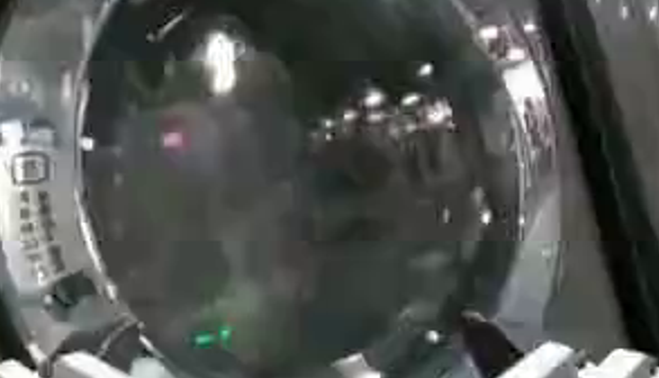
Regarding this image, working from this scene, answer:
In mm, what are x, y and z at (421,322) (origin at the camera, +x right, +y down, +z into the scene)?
(82, 121, 688)

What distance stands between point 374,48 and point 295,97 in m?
0.088

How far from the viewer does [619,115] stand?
0.858 metres

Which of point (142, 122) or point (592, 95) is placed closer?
point (142, 122)

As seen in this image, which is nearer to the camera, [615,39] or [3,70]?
[3,70]

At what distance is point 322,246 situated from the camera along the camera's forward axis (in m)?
0.686

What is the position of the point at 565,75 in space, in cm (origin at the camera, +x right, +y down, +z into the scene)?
(27.7, -13.5, 89.4)

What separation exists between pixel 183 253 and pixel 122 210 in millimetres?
64

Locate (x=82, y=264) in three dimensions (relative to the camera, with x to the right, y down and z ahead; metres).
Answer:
(-0.188, 0.057, 0.552)

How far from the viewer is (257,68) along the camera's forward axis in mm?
685

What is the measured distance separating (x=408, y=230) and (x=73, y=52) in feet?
1.123

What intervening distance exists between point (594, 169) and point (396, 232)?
301 millimetres

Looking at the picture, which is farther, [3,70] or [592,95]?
[592,95]

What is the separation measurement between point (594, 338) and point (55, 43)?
587 mm

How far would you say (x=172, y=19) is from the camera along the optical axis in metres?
0.644

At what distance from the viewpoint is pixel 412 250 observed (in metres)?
0.708

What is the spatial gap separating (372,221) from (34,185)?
12.09 inches

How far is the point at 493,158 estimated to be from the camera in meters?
0.709

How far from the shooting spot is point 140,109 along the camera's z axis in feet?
2.086

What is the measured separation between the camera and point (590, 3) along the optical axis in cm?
86.4

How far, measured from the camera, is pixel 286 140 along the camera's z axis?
68.8 cm
